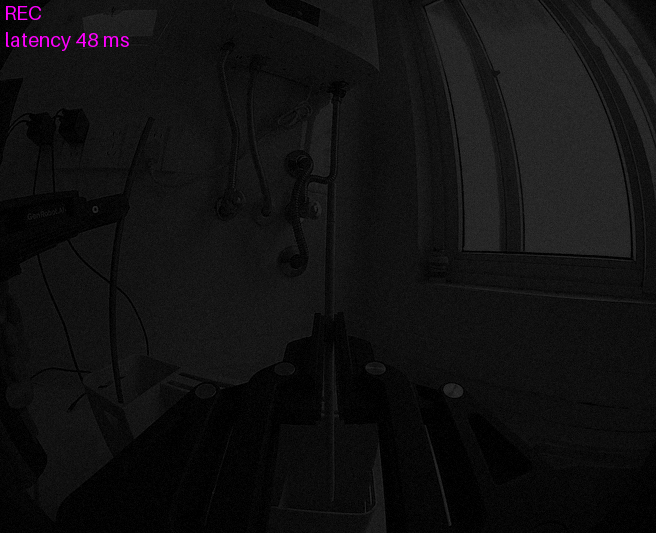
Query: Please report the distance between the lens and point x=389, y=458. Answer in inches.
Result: 1.9
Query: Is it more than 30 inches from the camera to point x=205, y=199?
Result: No
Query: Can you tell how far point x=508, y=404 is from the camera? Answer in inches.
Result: 12.2
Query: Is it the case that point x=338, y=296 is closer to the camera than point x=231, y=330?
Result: No
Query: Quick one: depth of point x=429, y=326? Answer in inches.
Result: 19.4
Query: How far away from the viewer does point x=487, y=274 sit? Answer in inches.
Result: 17.7
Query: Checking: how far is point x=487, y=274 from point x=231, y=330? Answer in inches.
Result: 20.9
